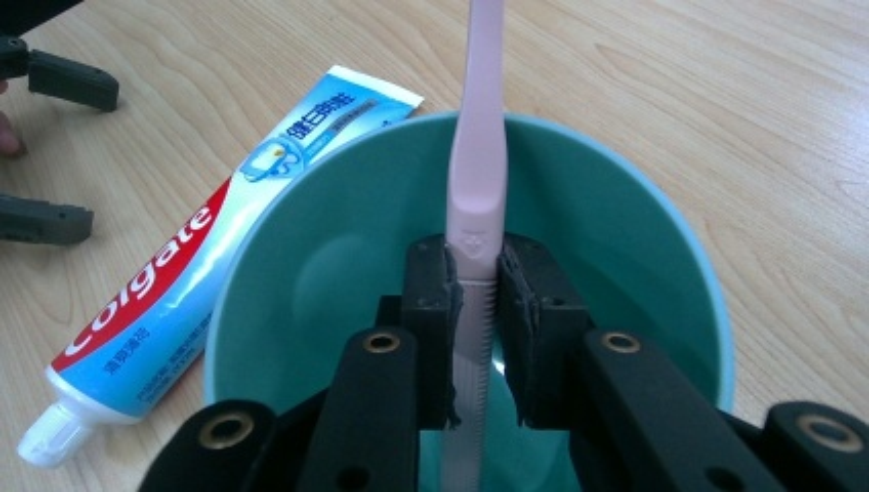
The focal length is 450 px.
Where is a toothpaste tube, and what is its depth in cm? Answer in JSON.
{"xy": [132, 353], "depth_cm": 15.9}
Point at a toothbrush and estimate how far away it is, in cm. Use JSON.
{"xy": [478, 158], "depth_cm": 8.3}
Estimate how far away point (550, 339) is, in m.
0.07
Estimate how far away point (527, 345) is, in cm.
7.6
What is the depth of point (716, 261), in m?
0.17
